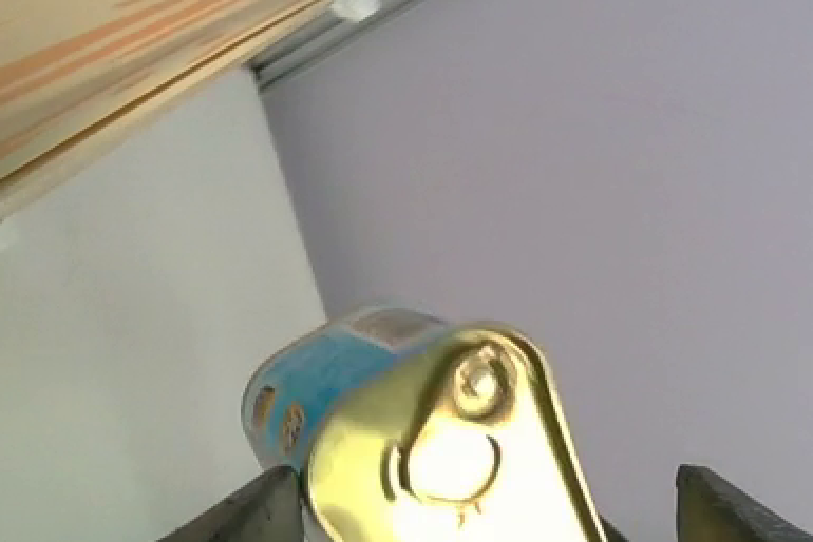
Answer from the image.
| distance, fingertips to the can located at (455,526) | 21 mm |
